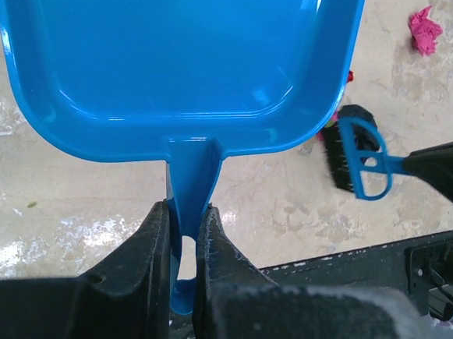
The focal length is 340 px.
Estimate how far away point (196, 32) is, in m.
0.125
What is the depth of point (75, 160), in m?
0.310
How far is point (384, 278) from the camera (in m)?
0.489
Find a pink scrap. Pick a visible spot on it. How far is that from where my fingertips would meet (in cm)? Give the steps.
Where the fingertips would meet: at (186, 210), depth ≈ 14.8 cm
Pink scrap: at (426, 29), depth ≈ 48.9 cm
Forward = object depth - fingertip depth = 48.9 - 14.8 = 34.1 cm
Right of the fingertips ≈ 33.5 cm
Down from the fingertips ≈ -21.0 cm
Straight-line distance = √(forward² + right² + down²) = √(34.1² + 33.5² + (-21.0)²) = 52.2 cm
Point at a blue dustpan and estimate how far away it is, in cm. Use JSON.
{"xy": [178, 61], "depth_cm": 12.9}
